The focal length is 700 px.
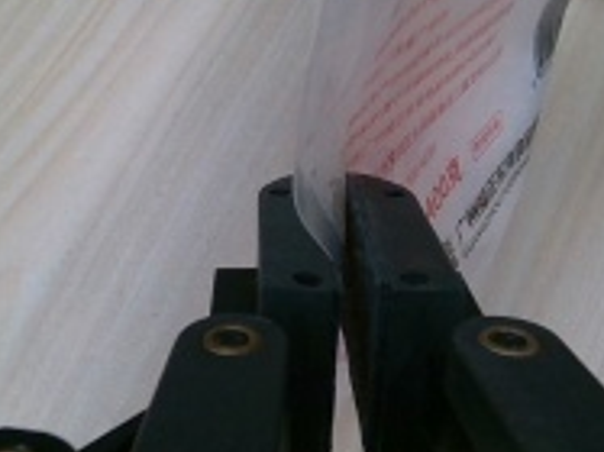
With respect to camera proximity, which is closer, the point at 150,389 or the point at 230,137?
the point at 150,389

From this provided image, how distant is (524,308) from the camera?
19.3 cm

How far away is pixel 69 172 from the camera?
217 millimetres

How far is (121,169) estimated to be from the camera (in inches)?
8.55

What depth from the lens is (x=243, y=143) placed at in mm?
218

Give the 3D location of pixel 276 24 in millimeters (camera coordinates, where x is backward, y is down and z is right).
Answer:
(-237, -68, -9)

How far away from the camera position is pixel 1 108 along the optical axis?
229 mm

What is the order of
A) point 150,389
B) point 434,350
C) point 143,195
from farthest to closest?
point 143,195, point 150,389, point 434,350

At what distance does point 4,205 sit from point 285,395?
17.2 centimetres

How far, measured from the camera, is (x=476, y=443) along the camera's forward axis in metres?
0.07

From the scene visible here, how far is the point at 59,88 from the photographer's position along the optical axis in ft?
0.76

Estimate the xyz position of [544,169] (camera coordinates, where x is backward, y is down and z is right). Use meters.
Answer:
(-0.209, -0.017, 0.071)

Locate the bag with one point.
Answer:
(437,27)

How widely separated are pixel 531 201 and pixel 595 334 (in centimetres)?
4.1

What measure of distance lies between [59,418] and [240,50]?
128 mm

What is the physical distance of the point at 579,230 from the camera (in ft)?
0.66

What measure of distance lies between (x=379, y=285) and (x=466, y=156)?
71 millimetres
